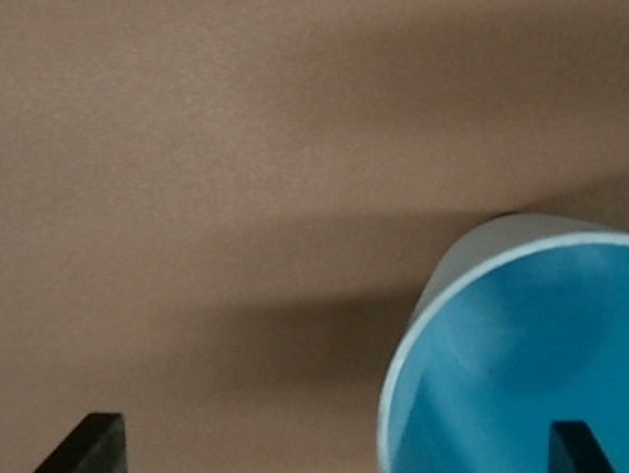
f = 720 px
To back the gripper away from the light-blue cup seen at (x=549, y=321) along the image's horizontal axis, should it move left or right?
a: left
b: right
a
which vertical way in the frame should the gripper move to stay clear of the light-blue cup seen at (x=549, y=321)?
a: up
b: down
b
